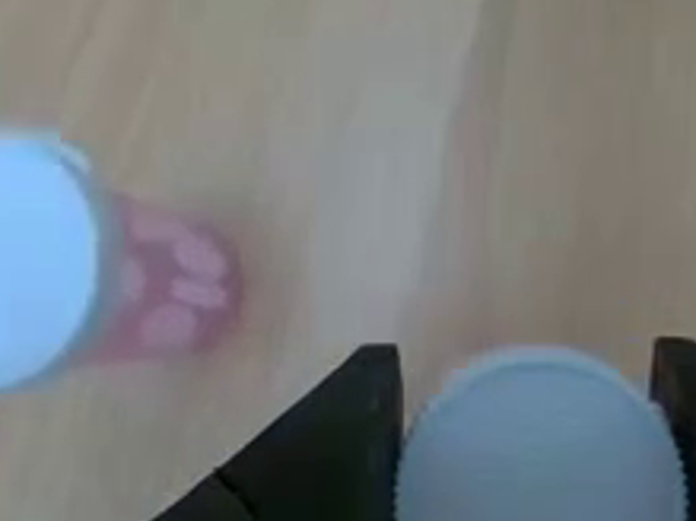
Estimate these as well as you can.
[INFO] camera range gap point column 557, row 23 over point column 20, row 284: 56 millimetres
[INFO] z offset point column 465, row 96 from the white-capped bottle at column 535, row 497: 67 millimetres
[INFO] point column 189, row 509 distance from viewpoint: 71 millimetres
